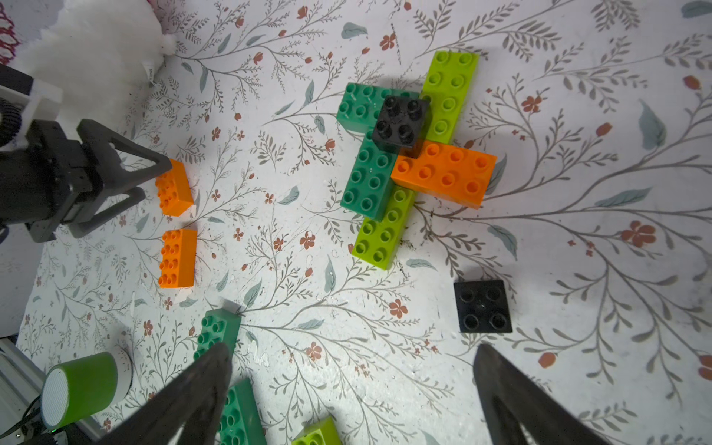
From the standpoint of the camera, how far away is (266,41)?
31.7 centimetres

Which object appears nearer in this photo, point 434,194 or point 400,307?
point 434,194

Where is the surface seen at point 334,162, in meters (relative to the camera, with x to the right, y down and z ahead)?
(-0.019, -0.053, 0.254)

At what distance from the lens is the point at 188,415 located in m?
0.073

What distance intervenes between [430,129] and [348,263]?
0.127 metres

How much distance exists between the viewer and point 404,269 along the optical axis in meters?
0.213

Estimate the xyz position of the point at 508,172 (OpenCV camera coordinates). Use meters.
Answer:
(0.120, -0.033, 0.192)

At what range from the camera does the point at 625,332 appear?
156 mm

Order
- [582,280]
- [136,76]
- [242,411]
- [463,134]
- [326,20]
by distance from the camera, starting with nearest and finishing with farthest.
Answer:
[582,280]
[463,134]
[242,411]
[326,20]
[136,76]

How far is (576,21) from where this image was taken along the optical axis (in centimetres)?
18.9

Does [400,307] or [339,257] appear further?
[339,257]

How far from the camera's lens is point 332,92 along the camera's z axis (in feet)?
0.877

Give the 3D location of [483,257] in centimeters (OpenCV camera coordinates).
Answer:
(10.0, 2.8, 19.1)

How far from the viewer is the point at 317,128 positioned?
268 mm

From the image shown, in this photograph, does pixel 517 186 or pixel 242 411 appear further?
pixel 242 411

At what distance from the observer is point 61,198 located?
21.7 centimetres

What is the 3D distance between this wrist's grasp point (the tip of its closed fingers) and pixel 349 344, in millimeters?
137

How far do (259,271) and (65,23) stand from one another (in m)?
0.342

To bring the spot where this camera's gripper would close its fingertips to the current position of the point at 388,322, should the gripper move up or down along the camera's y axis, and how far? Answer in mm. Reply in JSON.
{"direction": "down", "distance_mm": 32}

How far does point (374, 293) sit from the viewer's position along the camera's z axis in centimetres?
21.9

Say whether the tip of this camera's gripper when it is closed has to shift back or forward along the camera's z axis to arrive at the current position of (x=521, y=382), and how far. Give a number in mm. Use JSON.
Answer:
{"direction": "back", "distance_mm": 22}

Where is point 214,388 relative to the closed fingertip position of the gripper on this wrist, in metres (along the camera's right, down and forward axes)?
(-0.048, 0.004, -0.010)

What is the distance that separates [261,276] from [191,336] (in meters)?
0.119

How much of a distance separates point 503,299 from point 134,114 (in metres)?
0.566

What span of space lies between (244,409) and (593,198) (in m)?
0.329

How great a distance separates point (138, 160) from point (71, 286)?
0.231 m

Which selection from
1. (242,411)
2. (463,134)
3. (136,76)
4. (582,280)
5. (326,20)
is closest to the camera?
(582,280)
